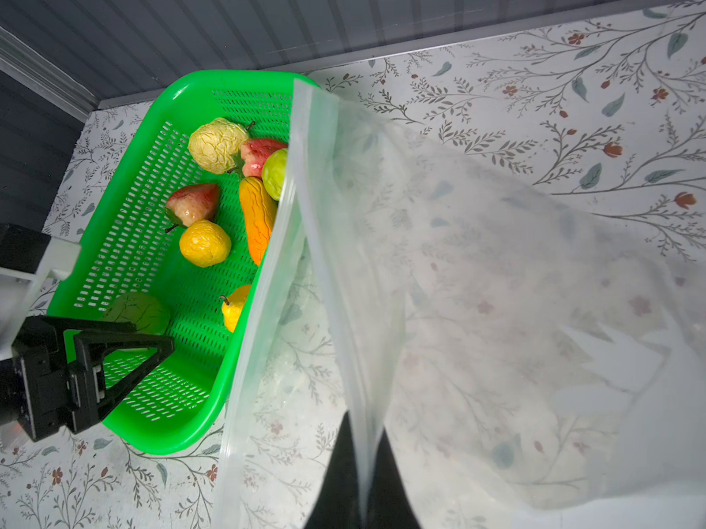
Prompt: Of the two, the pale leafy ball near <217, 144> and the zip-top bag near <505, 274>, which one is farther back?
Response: The pale leafy ball

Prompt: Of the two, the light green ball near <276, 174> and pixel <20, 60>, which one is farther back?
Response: Pixel <20, 60>

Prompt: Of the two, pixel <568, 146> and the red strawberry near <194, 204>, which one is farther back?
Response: The red strawberry near <194, 204>

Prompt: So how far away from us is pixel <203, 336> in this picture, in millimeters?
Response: 388 millimeters

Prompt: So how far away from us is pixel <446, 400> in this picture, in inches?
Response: 11.2 inches

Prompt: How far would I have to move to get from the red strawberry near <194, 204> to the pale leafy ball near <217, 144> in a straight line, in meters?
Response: 0.080 meters

